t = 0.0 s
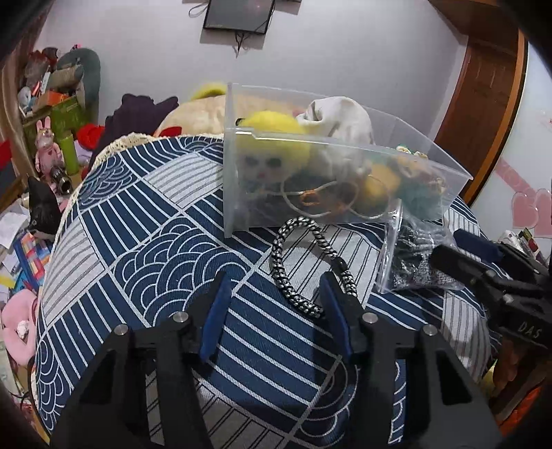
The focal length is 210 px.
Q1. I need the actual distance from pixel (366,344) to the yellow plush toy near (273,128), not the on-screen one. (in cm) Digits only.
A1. 11.0

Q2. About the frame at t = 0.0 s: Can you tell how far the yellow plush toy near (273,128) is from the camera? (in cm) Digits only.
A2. 10.7

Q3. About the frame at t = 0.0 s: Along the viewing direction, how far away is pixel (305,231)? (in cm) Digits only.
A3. 15.6

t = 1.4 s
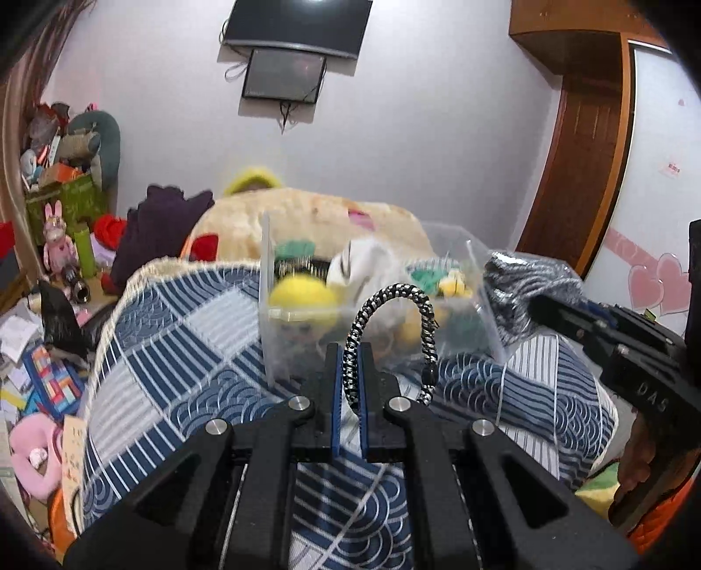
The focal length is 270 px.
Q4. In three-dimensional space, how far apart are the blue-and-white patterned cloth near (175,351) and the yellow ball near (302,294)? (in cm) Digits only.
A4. 13.5

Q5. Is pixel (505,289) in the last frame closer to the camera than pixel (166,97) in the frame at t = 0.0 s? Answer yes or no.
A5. yes

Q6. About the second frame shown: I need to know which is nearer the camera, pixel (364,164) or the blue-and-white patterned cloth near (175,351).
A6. blue-and-white patterned cloth near (175,351)

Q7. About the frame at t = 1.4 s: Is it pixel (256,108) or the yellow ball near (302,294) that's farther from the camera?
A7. pixel (256,108)

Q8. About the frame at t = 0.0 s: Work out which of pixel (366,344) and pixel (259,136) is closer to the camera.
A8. pixel (366,344)

